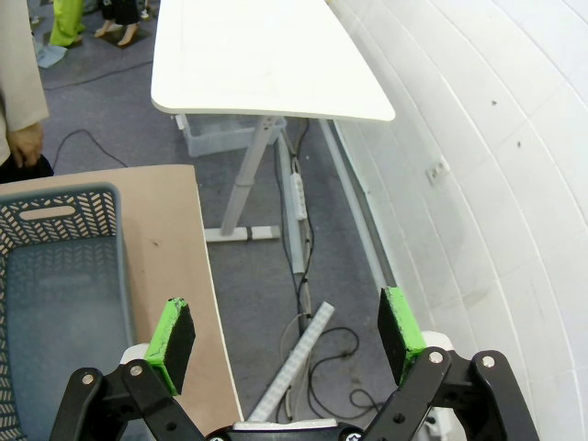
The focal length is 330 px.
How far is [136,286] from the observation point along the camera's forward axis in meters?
0.425

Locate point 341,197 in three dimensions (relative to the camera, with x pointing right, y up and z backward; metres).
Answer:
(0.254, 0.168, -1.792)

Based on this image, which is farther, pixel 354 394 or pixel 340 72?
pixel 354 394

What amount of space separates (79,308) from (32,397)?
15.0cm

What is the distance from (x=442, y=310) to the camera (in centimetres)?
131.3

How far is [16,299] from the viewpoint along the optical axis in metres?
0.346

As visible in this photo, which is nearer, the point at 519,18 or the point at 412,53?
the point at 519,18

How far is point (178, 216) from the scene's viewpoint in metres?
0.491

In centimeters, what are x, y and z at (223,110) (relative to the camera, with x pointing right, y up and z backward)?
(-14.2, 23.7, -63.1)

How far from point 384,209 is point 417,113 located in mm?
518

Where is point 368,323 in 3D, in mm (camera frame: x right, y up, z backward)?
(350, -445, -1501)

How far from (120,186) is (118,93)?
1560 mm

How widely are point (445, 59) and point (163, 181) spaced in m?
1.189

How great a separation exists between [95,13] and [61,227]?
8.682ft

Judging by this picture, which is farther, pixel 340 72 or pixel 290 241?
pixel 290 241

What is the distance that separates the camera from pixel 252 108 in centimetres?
65.1

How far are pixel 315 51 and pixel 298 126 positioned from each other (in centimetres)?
111.6

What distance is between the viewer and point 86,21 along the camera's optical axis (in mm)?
1855

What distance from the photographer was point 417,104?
1322 mm

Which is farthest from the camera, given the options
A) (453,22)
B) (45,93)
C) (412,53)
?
(45,93)

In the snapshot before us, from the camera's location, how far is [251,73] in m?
0.705

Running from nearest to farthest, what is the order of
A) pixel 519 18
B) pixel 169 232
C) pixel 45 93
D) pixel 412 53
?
pixel 169 232 < pixel 519 18 < pixel 412 53 < pixel 45 93

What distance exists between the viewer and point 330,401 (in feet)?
4.206
